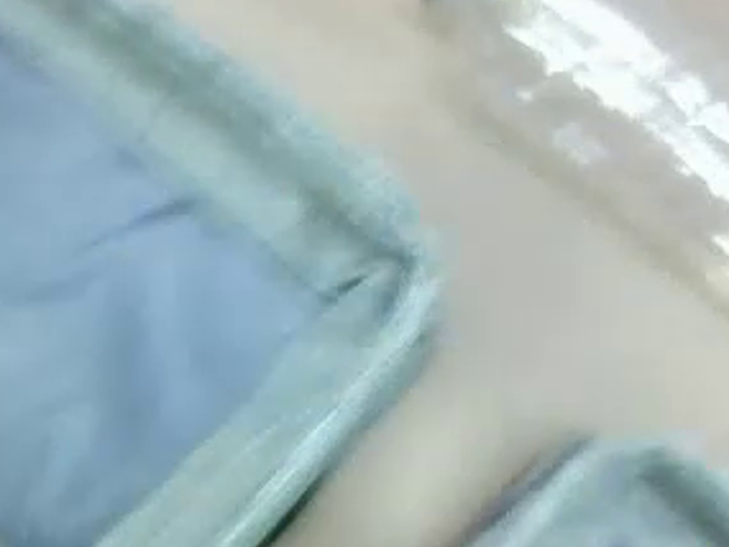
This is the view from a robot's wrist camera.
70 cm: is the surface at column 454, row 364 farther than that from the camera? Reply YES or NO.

NO

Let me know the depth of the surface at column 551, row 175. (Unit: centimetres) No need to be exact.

Roughly 38 cm

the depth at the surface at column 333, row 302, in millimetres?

Roughly 335 mm

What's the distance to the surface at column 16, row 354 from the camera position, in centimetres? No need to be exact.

Roughly 34 cm

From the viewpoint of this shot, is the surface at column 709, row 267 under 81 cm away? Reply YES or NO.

YES

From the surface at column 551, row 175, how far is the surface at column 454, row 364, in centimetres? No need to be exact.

Roughly 9 cm

